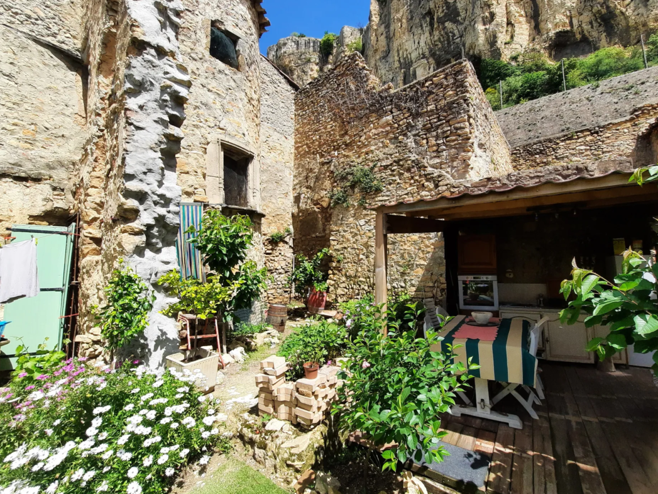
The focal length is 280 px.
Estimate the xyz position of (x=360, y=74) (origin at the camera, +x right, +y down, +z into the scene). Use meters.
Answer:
(0.97, -5.13, 8.43)

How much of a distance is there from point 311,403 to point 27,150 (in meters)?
6.51

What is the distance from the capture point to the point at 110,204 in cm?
370

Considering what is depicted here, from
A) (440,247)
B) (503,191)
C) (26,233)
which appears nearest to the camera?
(503,191)

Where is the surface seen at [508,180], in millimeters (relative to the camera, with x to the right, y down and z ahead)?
(2215, -820, 3377)

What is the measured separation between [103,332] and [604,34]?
3099cm

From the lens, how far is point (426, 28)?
21988 millimetres

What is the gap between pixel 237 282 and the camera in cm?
496

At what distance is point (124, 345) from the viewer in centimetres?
328

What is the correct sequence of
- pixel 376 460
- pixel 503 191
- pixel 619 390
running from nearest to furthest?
pixel 376 460 < pixel 503 191 < pixel 619 390

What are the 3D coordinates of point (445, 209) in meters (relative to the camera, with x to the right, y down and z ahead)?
(1.65, -0.52, 3.91)

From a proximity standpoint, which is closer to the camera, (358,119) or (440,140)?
(440,140)

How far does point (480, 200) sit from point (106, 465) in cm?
401

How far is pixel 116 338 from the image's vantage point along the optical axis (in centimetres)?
313

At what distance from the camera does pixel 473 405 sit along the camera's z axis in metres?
3.32

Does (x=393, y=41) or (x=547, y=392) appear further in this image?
(x=393, y=41)

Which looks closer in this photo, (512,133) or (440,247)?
(440,247)

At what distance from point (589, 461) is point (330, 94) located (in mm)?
9993

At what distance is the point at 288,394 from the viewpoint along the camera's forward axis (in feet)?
9.30

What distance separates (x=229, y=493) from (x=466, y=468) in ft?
6.40

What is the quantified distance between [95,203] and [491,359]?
5.60 meters

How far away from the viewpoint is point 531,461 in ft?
7.95

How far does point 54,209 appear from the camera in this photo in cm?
533
